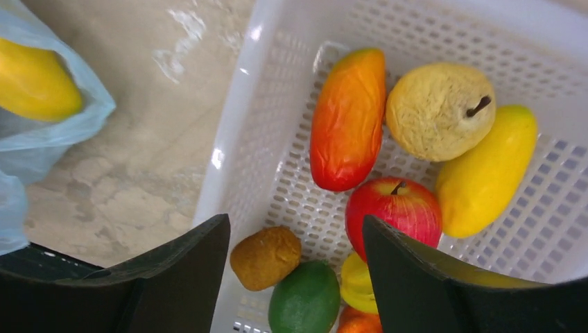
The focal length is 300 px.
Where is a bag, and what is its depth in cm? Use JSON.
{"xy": [35, 141], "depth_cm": 24.4}
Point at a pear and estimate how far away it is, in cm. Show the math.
Pixel: (442, 100)
Opposite edges: (441, 62), (441, 161)
Apparent span = 161 − 62 = 99 px
Real span ≈ 6.8 cm
Distance from the camera = focal length × real span ÷ apparent span = 300 × 6.8 ÷ 99 = 20.6 cm
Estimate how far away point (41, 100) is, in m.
0.224
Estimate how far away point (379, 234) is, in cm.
11.6
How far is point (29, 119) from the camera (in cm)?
24.2
